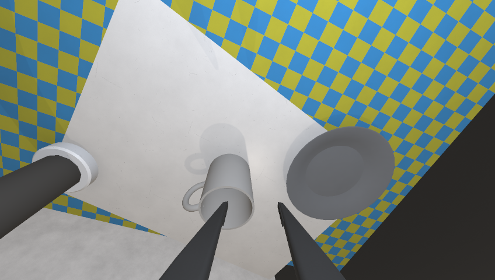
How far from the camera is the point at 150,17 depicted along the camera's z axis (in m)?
0.243

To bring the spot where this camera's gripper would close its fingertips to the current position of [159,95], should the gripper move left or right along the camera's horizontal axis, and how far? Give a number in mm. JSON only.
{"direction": "left", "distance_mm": 144}

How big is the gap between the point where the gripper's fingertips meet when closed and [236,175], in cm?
11.1

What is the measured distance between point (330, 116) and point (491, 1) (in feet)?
0.884

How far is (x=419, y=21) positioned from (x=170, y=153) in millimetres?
444

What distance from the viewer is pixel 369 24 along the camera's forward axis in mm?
260

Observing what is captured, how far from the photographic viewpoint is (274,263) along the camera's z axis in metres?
0.443

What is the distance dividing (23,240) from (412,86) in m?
1.059

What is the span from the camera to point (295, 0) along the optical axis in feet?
0.803

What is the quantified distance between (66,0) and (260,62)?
267 mm

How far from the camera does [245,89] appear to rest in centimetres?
28.4

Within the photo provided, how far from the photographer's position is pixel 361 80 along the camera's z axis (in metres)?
0.289

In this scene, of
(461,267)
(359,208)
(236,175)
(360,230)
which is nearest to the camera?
(236,175)

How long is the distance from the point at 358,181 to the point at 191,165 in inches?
13.07

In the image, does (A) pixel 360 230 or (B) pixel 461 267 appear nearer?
(A) pixel 360 230

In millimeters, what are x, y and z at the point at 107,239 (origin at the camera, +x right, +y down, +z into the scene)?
(-493, 353, 626)

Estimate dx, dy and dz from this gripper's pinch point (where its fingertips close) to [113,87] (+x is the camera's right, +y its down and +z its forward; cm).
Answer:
(-21.1, -13.6, 12.0)

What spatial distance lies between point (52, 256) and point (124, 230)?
18.3cm

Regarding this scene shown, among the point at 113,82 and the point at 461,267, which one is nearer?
the point at 113,82

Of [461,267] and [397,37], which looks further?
[461,267]

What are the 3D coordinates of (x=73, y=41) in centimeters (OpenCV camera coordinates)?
(-24.3, -13.8, 24.9)

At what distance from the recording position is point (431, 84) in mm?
298

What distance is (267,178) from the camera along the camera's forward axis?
349mm

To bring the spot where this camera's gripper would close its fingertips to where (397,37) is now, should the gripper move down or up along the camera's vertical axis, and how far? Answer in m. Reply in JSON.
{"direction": "up", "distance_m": 0.211}

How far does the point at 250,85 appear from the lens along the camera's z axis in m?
0.283

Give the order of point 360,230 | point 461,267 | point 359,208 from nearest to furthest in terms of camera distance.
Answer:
1. point 359,208
2. point 360,230
3. point 461,267

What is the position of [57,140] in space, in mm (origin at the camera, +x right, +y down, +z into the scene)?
(-319, 0, 298)
